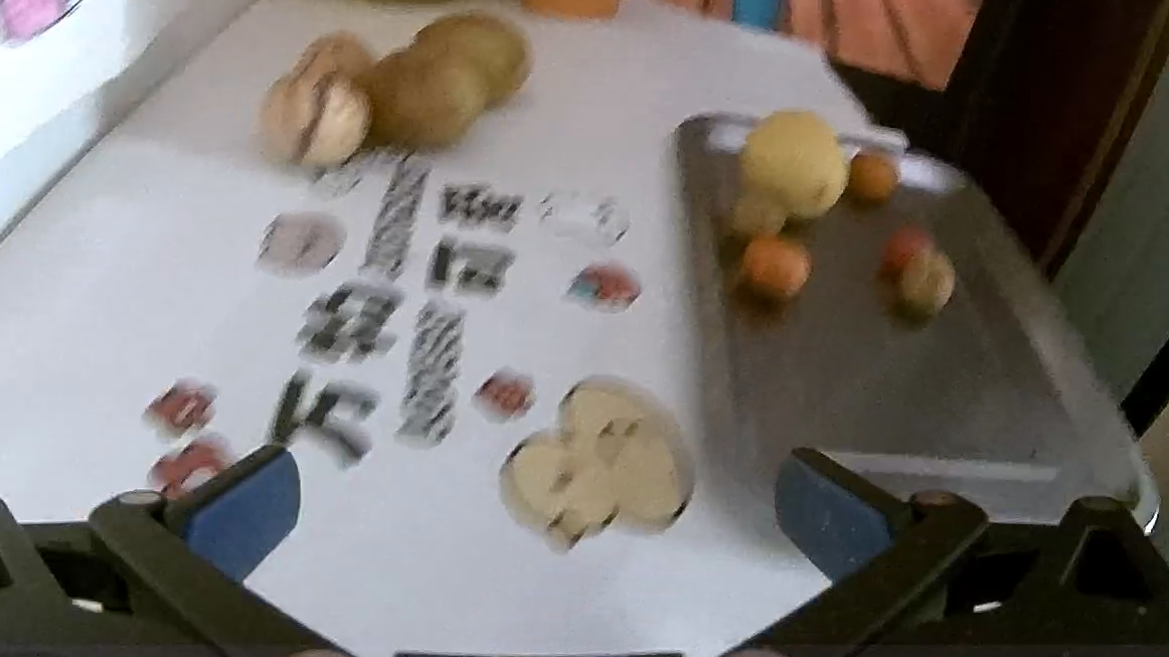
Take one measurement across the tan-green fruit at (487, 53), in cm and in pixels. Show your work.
Actual size ~ 6.0 cm
Edges: (442, 18), (525, 82)
Size in the image = sqrt((525 - 442)**2 + (82 - 18)**2) = 105 px
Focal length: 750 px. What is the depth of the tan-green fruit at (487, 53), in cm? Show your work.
Depth = focal length * actual size / size in the image = 750 * 6.0 / 105 = 42.9 cm
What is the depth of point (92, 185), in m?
0.30
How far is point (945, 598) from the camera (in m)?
0.07
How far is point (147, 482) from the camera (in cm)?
19.3
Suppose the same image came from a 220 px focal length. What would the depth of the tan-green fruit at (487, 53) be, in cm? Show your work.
Depth = focal length * actual size / size in the image = 220 * 6.0 / 105 = 12.6 cm
